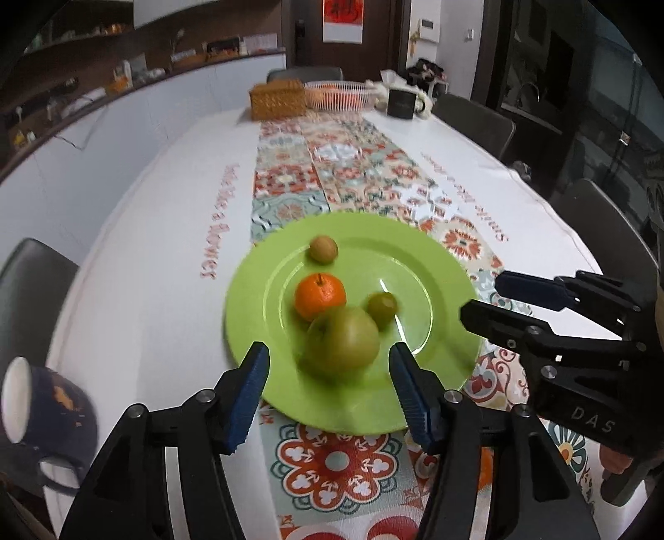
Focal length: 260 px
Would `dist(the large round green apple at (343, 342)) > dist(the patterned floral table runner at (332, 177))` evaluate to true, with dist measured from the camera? no
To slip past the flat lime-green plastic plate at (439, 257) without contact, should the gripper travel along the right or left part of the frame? left
